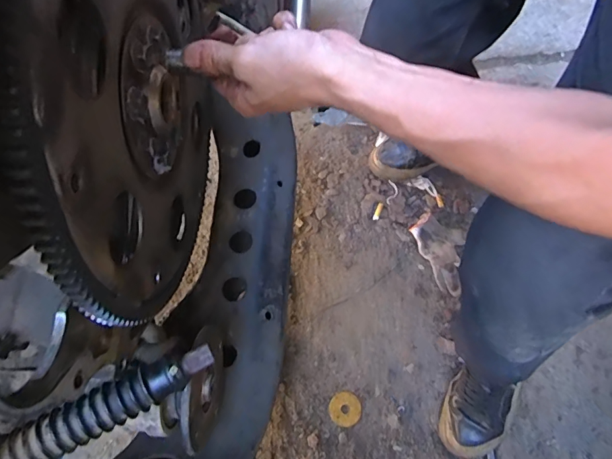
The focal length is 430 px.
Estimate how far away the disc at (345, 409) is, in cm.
78.1
